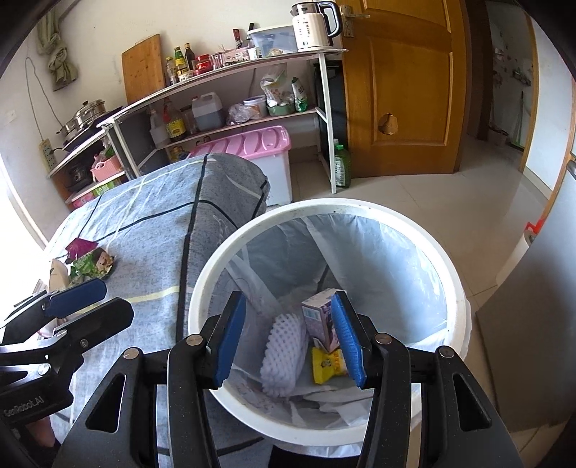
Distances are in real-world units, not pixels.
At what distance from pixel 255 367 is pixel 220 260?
113 millimetres

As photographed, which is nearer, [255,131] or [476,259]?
[476,259]

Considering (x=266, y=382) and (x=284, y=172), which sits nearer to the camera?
(x=266, y=382)

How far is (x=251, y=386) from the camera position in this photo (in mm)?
161

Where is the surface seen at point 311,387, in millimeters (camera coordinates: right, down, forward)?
(31, 177, 227)

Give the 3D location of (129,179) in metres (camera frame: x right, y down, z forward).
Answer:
(-0.807, -0.327, 0.901)

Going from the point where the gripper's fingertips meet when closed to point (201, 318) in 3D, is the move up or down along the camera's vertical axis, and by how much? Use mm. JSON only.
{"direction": "down", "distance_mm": 27}

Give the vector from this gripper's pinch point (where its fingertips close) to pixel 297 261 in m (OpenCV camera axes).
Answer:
(0.013, -0.012, 0.157)

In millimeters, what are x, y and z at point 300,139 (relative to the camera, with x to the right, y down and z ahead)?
(86, -632, 1264)

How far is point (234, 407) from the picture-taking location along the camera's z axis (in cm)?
11.3

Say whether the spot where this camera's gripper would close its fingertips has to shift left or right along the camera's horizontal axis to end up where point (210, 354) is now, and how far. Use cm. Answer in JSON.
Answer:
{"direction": "left", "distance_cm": 2.9}

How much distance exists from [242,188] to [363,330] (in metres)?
0.422

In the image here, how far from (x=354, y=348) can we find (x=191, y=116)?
4.344 feet

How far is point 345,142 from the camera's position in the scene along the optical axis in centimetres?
106.4

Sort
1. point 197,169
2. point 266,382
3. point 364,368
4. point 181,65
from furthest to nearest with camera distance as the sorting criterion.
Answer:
point 181,65 → point 197,169 → point 266,382 → point 364,368

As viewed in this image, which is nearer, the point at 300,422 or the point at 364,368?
the point at 364,368

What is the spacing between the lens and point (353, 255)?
0.264 metres

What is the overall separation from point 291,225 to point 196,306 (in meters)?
0.140

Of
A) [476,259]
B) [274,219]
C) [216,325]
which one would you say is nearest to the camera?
[216,325]

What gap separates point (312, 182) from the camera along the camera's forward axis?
3.938ft

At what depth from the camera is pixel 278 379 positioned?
0.634ft

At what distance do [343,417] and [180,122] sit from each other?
4.450ft

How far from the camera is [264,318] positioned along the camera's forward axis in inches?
10.26

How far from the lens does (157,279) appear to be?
0.207 m

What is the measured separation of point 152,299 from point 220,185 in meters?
0.233

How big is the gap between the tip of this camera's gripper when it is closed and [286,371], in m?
0.121

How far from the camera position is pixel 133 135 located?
868mm
